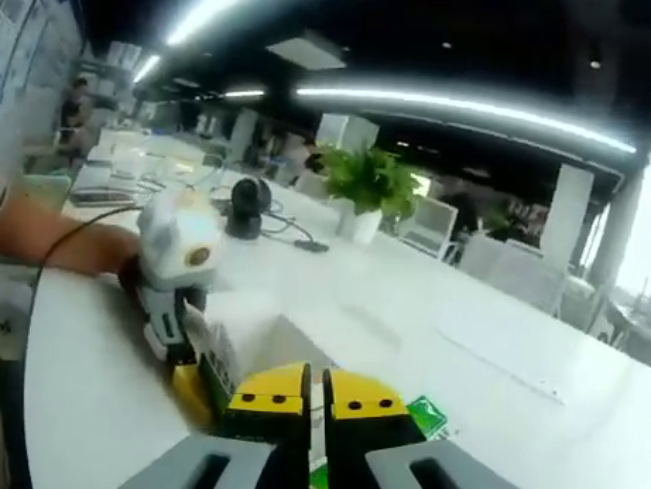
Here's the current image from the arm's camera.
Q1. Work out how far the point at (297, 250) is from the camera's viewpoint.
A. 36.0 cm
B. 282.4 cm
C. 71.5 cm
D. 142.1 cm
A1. C

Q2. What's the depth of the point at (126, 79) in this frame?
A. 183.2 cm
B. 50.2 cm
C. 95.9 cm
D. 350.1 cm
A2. D

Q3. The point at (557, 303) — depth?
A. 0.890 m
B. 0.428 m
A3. A

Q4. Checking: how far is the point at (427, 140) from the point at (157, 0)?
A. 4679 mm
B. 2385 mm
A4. A

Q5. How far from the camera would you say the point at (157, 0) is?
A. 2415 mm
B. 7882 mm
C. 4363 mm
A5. A

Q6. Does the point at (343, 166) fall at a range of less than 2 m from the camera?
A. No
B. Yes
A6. B

